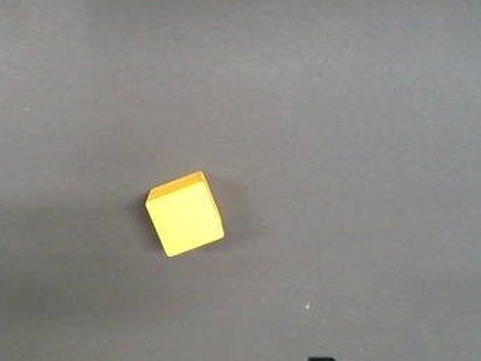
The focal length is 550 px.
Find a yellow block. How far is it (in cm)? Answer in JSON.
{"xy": [185, 213], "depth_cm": 43.8}
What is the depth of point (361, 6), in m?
0.452
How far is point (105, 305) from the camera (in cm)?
51.2
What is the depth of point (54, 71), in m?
0.468
